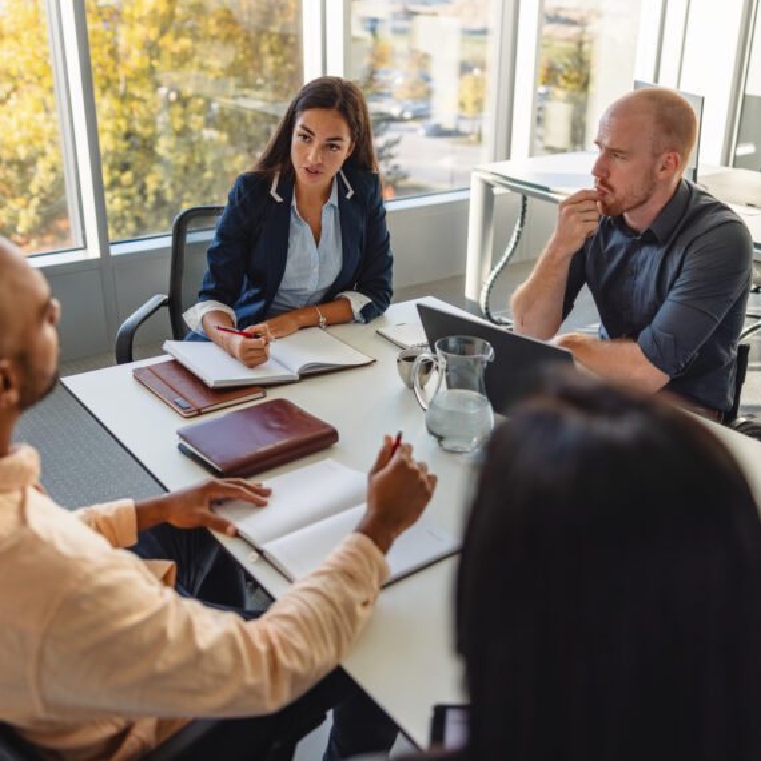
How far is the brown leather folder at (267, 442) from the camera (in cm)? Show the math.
Edges: (177, 430), (338, 438)
Actual size ≈ 28.7 cm
Size in pixels = √((338 - 177)² + (438 - 430)²) = 161 px
Focal length ≈ 890 px
Distance = focal length · actual size / size in pixels = 890 · 28.7 / 161 = 158.7 cm
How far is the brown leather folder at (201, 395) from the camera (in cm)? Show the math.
Edges: (134, 368), (244, 403)
Actual size ≈ 23.9 cm
Size in pixels = √((244 - 134)² + (403 - 368)²) = 115 px
Distance = focal length · actual size / size in pixels = 890 · 23.9 / 115 = 185.0 cm
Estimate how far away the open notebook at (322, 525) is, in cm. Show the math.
Edges: (220, 507), (456, 546)
Actual size ≈ 36.9 cm
Size in pixels = √((456 - 220)² + (546 - 507)²) = 239 px
Distance = focal length · actual size / size in pixels = 890 · 36.9 / 239 = 137.4 cm
